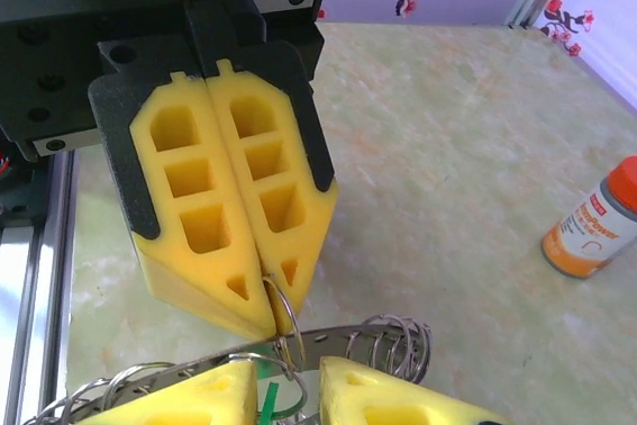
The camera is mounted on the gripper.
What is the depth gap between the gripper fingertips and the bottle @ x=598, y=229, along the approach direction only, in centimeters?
~24.7 cm
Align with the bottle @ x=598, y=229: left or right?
Right
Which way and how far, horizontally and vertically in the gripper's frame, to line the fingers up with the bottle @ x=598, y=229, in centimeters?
Right: 25.9 cm, down: 9.2 cm
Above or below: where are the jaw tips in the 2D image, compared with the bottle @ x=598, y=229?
Below
